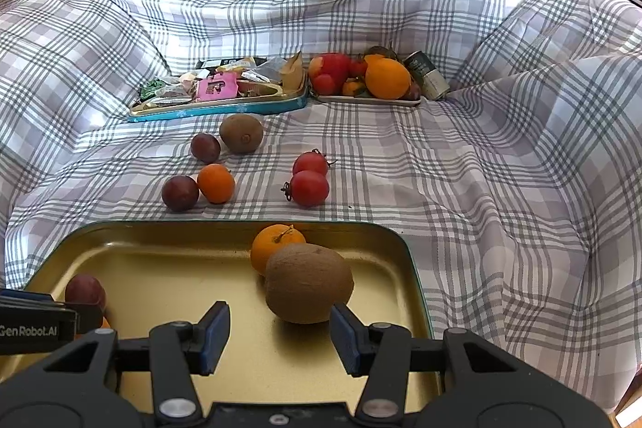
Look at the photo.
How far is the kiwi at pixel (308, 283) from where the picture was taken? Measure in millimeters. 213 millimeters.
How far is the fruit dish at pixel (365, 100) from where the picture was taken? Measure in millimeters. 515 millimeters.
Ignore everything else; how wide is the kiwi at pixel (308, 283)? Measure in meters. 0.059 meters.
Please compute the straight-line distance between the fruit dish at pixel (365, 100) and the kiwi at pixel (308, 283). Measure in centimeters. 40.1 centimeters.
